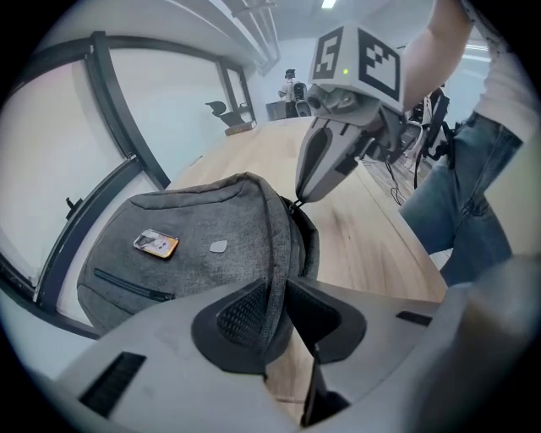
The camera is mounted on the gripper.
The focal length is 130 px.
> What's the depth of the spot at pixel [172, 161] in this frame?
28.7 in
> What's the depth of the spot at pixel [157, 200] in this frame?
9.6 in
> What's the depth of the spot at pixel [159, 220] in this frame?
8.0 in
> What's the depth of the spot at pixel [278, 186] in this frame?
10.8 in
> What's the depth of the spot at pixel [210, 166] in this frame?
18.1 in
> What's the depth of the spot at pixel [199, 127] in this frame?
38.1 in
